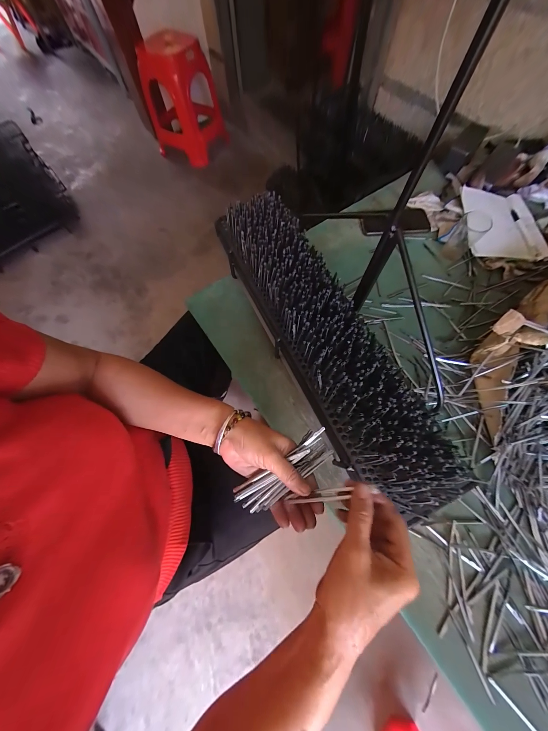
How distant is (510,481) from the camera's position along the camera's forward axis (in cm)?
37.6

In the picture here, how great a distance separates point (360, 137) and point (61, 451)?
4.191 ft

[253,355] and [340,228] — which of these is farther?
[340,228]

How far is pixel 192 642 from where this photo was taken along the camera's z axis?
797mm

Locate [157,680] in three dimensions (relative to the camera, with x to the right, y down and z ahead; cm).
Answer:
(-37.6, 101.5, 76.8)

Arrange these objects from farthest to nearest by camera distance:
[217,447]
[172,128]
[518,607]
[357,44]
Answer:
[172,128]
[357,44]
[518,607]
[217,447]

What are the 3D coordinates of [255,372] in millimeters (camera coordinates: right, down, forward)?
(-36, 13, 467)

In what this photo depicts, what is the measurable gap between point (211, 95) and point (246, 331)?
2.174 m

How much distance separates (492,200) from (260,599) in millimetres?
1368

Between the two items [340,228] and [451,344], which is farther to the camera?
[340,228]

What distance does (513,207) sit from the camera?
58.3 centimetres

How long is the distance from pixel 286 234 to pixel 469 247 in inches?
17.09

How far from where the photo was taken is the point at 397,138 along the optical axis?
36.18 inches

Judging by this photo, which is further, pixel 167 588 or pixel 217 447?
pixel 167 588

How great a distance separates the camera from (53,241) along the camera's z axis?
4.967ft

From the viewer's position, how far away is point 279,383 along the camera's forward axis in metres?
0.453

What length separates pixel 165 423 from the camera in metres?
0.303

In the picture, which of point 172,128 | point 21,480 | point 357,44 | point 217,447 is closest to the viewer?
point 21,480

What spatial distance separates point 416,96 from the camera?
2.783 feet

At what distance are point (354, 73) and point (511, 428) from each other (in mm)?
1293

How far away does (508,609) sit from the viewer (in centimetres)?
32.4

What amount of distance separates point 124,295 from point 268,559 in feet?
4.602

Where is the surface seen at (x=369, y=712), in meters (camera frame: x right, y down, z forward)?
(0.288, 1.043, 0.718)
